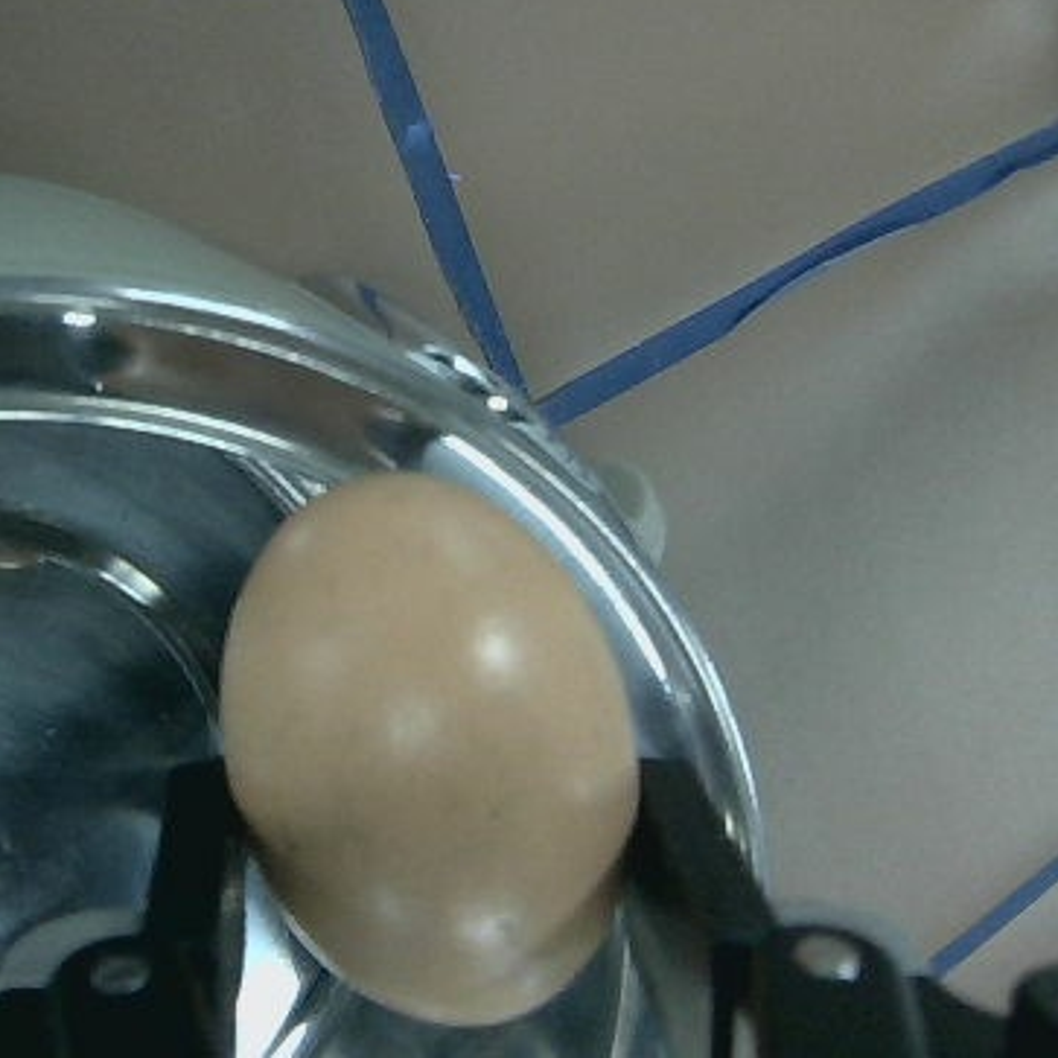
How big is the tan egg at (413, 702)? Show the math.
Actual span ≈ 5.8 cm
Endpoints: (327, 495), (538, 1001)
Span in pixels = √((538 − 327)² + (1001 − 495)²) = 548 px
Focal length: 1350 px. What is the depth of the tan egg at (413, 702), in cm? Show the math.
Distance = focal length × actual span ÷ span in pixels = 1350 × 5.8 ÷ 548 = 14.3 cm
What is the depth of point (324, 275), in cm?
29.3
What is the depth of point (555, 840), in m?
0.135
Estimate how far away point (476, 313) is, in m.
0.309
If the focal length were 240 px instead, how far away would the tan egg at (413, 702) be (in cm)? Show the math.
Distance = focal length × actual span ÷ span in pixels = 240 × 5.8 ÷ 548 = 2.5 cm
